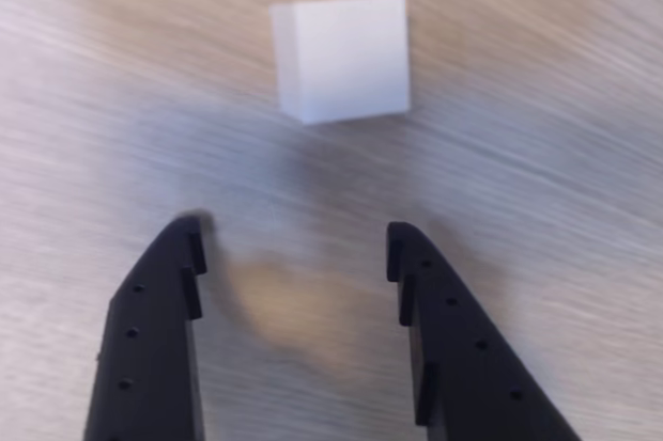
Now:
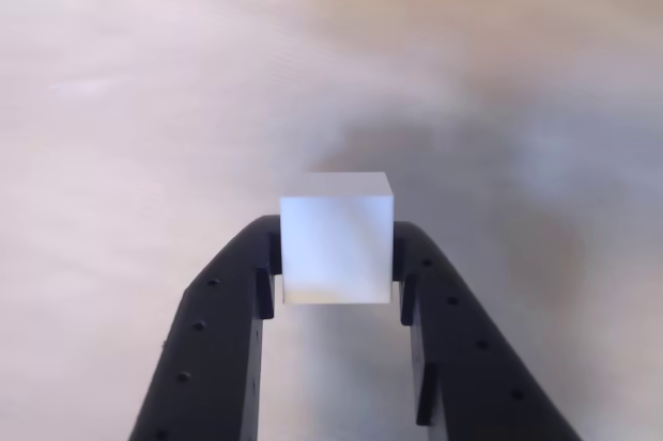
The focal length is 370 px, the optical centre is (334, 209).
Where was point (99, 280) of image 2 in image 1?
out of view
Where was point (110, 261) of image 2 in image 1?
out of view
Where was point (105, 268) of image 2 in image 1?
out of view
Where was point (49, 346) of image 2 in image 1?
out of view
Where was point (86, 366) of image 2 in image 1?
out of view
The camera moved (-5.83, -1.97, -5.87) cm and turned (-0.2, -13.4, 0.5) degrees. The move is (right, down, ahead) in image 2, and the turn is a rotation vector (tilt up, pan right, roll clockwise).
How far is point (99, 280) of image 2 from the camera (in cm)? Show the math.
Same point in image 1: out of view, so can't triangulate
Estimated depth ~ 16.7 cm
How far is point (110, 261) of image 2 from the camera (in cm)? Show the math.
Same point in image 1: out of view, so can't triangulate
Estimated depth ~ 16.6 cm
